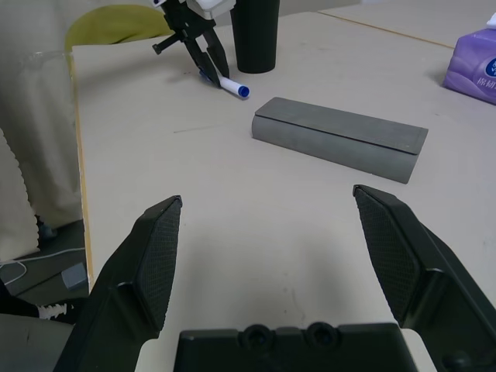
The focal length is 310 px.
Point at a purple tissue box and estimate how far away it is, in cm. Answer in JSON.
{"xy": [470, 75], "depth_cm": 36.6}
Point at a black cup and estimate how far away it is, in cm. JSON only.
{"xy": [256, 17], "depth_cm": 43.0}
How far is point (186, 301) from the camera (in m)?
0.187
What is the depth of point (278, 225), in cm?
23.1
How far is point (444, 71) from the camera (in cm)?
44.6
